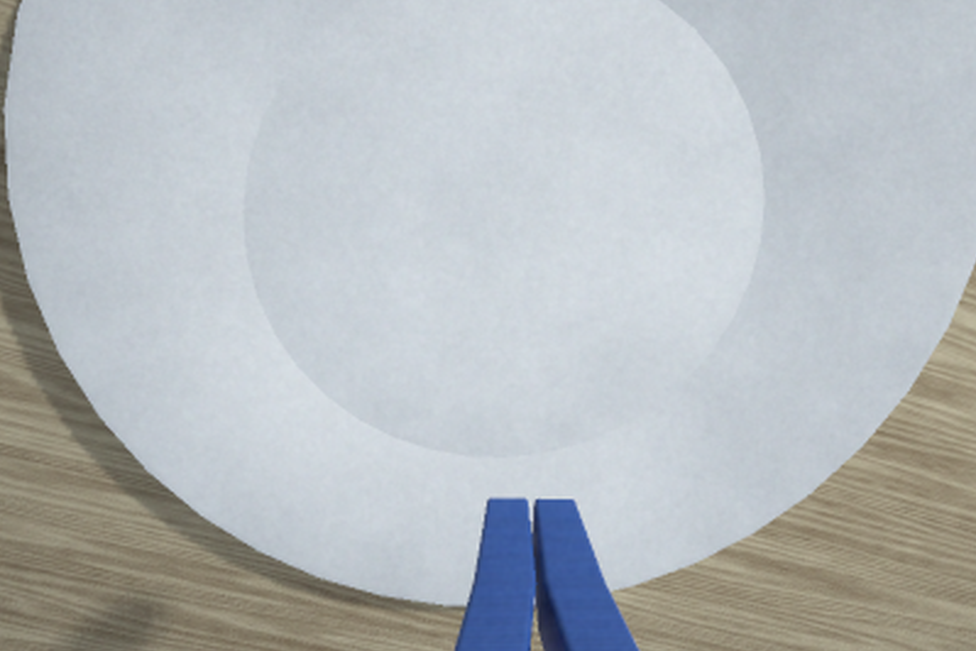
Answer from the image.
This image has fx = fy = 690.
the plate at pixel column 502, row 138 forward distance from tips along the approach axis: 10.9 centimetres
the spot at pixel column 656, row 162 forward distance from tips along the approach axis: 11.0 centimetres
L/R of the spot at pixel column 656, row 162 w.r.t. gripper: right
